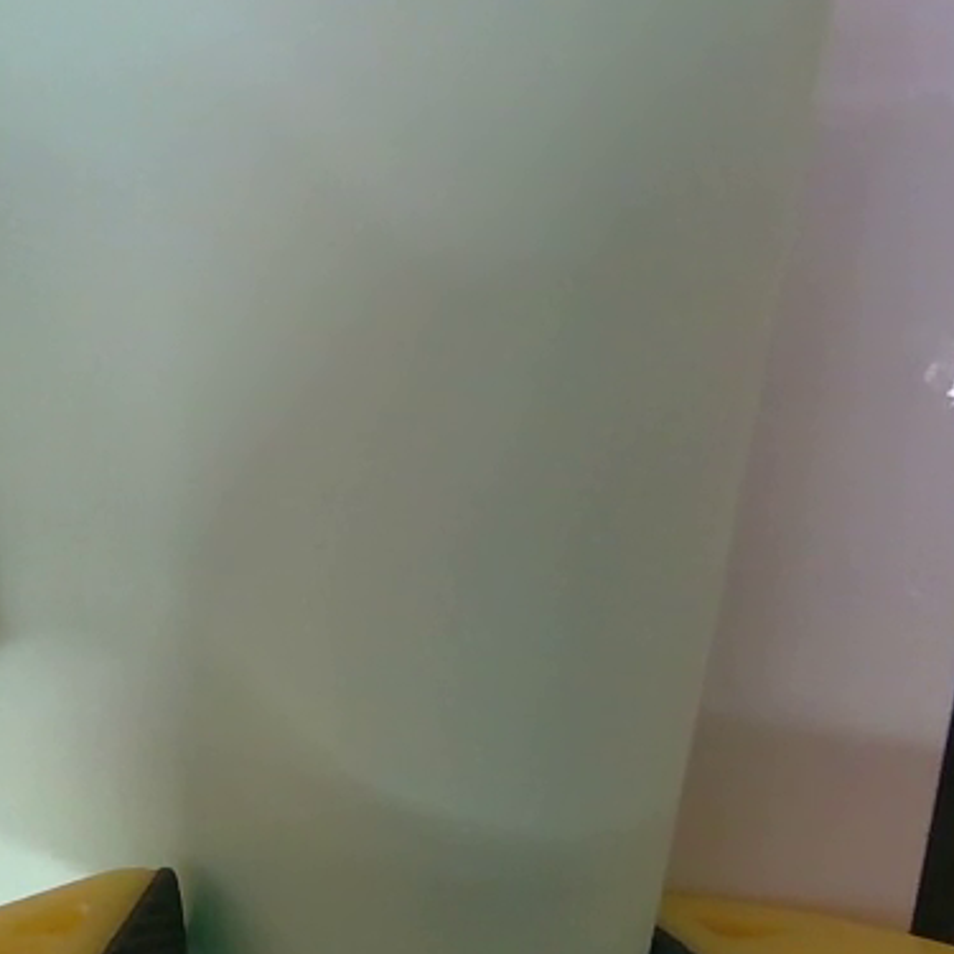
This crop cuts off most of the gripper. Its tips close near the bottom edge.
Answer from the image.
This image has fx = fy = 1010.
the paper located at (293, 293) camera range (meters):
0.073
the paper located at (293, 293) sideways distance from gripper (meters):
0.008 to the left
